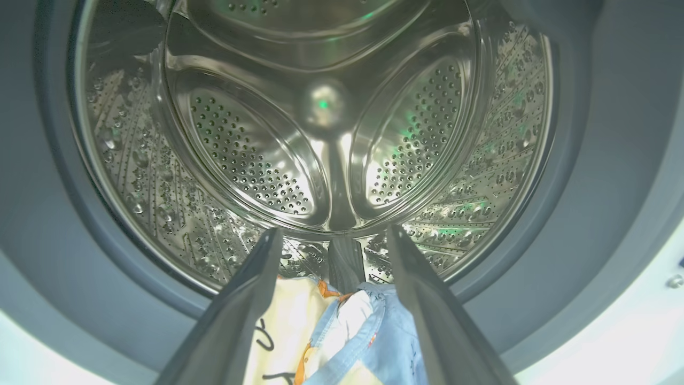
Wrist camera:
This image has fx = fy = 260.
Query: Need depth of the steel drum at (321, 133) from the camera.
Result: About 45.0cm.
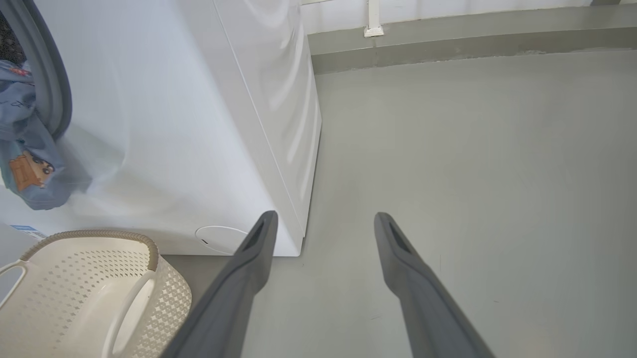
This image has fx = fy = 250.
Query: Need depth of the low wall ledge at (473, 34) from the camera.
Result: About 68.5cm.
